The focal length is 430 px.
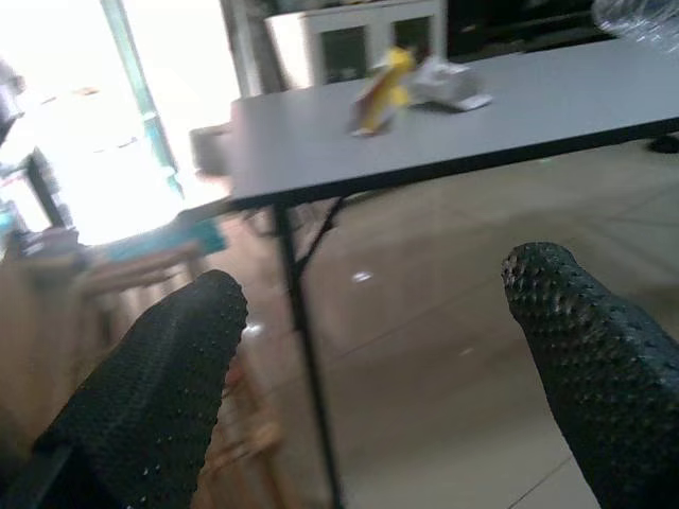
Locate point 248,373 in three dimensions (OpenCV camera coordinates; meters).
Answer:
(-0.121, 0.145, 0.540)

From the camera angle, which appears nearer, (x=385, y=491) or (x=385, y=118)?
(x=385, y=118)

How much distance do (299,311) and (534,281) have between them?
1.666ft

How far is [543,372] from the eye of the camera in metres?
0.08

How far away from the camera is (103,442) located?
0.06 meters

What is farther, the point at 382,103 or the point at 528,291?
the point at 382,103

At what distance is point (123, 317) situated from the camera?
2.325 feet

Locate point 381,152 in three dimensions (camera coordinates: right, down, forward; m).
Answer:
(0.046, -0.133, 0.536)

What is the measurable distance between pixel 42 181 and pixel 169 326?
146.7 cm

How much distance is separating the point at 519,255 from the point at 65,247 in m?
1.02

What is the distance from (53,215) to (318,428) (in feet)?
3.58

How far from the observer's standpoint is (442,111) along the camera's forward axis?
657mm

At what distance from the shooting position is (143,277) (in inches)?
29.48

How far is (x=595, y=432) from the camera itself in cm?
6.8

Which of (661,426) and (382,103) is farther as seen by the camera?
(382,103)

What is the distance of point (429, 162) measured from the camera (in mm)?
494

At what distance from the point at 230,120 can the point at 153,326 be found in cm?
76.0

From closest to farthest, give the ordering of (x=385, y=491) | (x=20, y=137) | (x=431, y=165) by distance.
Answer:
(x=431, y=165) < (x=385, y=491) < (x=20, y=137)

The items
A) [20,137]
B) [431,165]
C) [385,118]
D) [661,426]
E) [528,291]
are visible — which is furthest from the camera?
[20,137]

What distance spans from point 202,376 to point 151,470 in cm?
1.8

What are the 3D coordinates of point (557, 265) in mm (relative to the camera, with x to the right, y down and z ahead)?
(40, 1, 81)

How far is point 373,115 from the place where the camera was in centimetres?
57.9

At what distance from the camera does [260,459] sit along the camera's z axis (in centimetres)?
45.1
